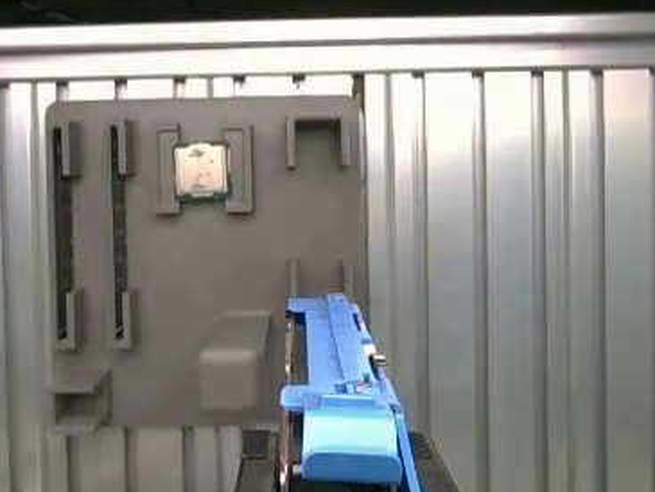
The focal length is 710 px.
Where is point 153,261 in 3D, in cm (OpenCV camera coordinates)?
(-11.4, 1.0, 46.4)

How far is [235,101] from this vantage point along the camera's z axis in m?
0.456

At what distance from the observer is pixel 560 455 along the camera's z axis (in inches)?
19.42

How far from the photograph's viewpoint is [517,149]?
0.473 m

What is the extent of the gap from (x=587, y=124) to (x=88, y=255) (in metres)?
0.341

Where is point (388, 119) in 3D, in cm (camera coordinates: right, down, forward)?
(4.0, -8.4, 46.9)

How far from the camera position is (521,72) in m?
0.470

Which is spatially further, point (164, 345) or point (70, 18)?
point (70, 18)

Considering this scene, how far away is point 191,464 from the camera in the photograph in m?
0.486

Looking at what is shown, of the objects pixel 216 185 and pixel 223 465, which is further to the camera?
pixel 223 465

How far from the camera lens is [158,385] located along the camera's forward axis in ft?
1.556

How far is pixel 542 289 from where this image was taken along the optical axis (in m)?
0.482

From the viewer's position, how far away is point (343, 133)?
43.0cm

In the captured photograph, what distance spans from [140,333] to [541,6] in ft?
3.555

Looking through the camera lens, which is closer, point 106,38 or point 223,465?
point 106,38

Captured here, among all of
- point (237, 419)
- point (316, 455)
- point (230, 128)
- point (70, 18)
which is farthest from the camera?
point (70, 18)

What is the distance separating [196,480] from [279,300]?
13.5 centimetres

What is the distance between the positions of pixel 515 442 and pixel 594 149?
0.665 feet

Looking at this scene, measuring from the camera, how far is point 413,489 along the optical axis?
0.426 feet

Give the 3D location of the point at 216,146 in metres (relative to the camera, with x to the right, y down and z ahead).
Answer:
(-0.071, -0.064, 0.448)

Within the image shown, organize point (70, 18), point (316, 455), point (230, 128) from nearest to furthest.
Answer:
point (316, 455), point (230, 128), point (70, 18)

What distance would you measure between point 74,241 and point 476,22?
0.990 feet

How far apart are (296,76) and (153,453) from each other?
0.888 feet
